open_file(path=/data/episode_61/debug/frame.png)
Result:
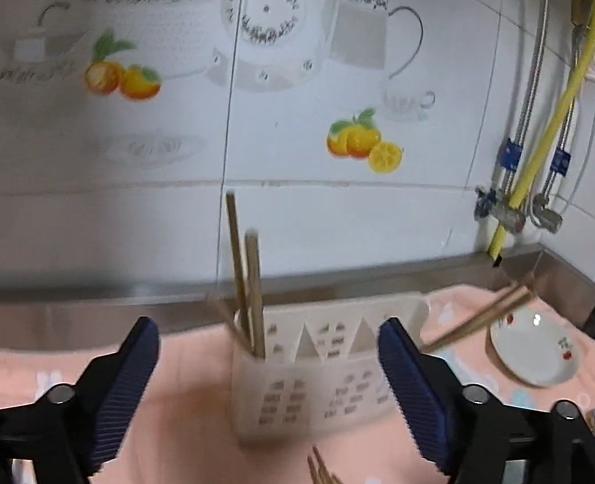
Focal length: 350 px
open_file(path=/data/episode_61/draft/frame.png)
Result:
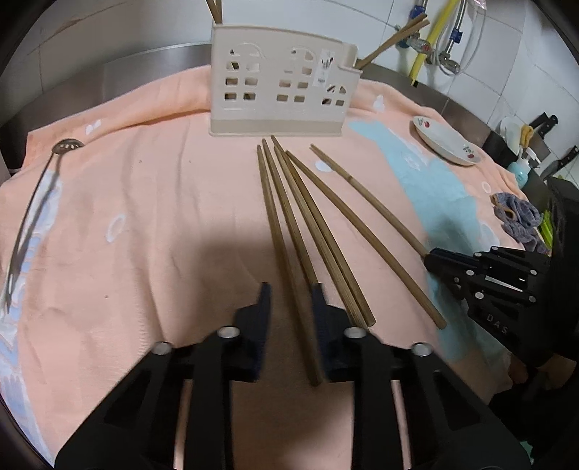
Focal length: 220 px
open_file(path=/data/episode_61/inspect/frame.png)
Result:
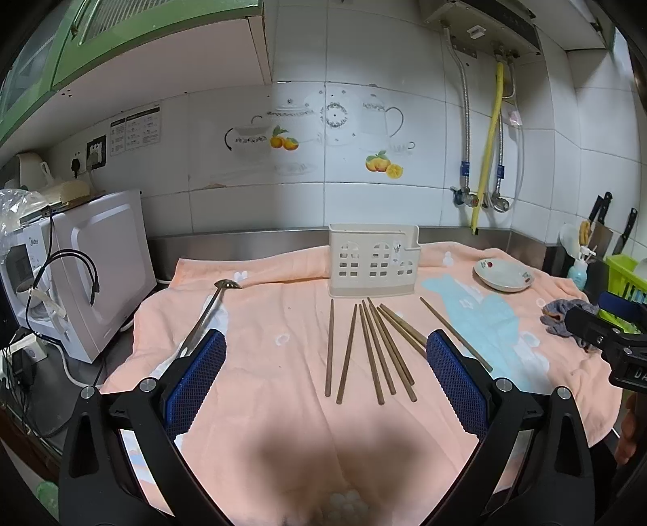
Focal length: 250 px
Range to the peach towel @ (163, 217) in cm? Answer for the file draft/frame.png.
15.9
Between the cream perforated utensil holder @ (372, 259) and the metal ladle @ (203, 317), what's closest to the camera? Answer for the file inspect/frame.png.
metal ladle
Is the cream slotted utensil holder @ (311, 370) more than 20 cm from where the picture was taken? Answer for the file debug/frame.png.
yes
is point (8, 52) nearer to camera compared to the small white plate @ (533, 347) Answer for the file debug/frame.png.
yes
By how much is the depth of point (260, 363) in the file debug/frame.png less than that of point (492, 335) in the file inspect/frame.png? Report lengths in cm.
12.5
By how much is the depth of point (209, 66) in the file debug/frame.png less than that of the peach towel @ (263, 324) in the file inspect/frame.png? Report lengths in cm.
15.7
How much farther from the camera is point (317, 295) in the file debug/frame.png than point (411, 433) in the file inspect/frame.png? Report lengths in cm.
17.7
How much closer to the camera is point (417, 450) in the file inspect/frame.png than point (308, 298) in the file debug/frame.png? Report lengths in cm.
19.7
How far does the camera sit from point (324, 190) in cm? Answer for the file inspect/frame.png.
57.2
